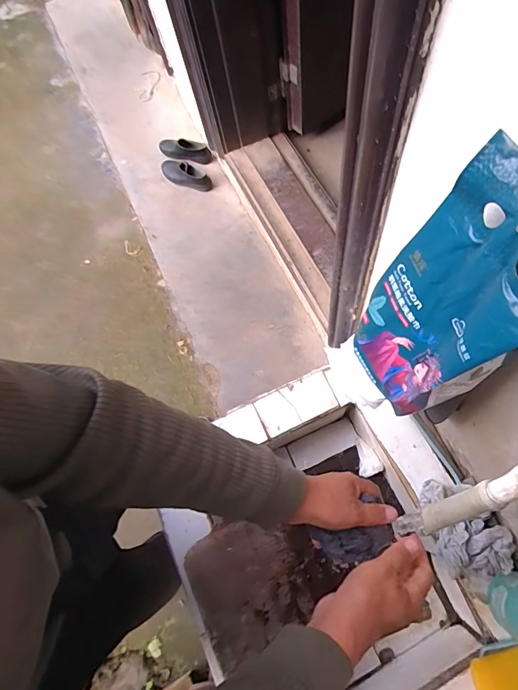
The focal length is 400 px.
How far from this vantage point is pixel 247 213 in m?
1.508

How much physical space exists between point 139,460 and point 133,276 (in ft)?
4.417

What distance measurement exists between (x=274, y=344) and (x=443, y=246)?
1046mm

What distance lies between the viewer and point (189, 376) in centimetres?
143.4

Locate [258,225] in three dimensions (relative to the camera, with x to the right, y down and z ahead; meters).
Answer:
(0.001, -0.457, 1.480)

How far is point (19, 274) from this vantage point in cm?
165.5

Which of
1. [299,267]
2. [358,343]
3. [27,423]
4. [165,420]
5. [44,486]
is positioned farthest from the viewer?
[299,267]

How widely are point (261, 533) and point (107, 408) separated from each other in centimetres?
48.0

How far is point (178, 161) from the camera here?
1618 mm

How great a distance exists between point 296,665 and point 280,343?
41.50 inches

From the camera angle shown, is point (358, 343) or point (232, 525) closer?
point (358, 343)

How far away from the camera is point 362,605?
38.4 cm

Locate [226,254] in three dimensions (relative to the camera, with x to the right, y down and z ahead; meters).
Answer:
(-0.122, -0.357, 1.541)

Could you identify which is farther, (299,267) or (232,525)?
(299,267)

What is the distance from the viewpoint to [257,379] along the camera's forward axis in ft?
4.423

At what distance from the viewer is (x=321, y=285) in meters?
1.304

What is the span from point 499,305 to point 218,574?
23.80 inches

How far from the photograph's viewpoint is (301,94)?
4.471ft

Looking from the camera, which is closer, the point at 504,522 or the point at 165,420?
the point at 165,420

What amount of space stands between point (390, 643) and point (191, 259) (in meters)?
1.275

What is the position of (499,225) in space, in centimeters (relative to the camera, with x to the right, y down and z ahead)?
(18.3, -9.2, 28.3)

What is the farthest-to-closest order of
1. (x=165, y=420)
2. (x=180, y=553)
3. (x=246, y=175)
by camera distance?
(x=246, y=175) → (x=180, y=553) → (x=165, y=420)

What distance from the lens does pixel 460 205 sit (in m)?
0.311
